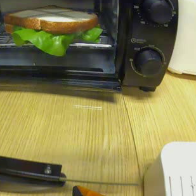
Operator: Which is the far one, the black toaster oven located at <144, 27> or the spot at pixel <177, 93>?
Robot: the spot at pixel <177, 93>
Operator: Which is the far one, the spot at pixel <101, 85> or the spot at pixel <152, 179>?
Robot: the spot at pixel <101, 85>
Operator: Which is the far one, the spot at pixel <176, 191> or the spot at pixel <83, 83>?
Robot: the spot at pixel <83, 83>
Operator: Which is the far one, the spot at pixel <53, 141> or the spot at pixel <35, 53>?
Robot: the spot at pixel <35, 53>
